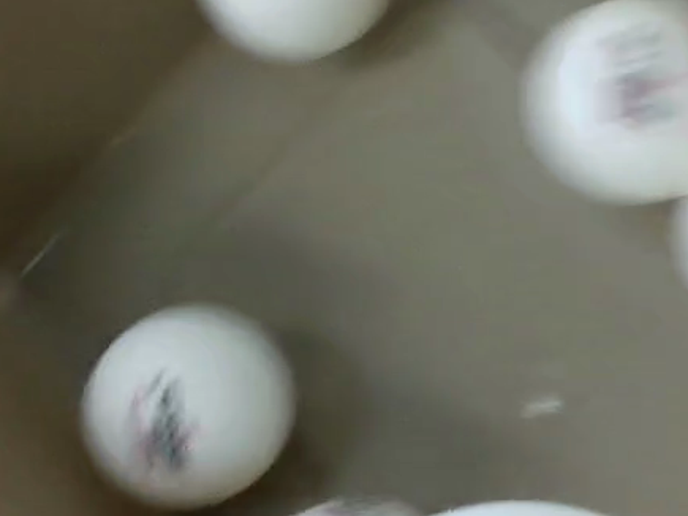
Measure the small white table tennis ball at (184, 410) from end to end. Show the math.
Real size ~ 4.3 cm
Edges: (114, 481), (263, 332)
Size in the image = sqrt((263 - 114)**2 + (481 - 332)**2) = 211 px
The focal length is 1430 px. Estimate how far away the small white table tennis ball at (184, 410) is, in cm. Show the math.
Distance from the camera = focal length * real size / size in the image = 1430 * 4.3 / 211 = 29.1 cm
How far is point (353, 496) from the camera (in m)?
0.30
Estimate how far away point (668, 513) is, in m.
0.27
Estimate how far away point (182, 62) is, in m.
0.32
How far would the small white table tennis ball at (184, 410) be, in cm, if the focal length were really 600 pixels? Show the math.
Distance from the camera = focal length * real size / size in the image = 600 * 4.3 / 211 = 12.2 cm
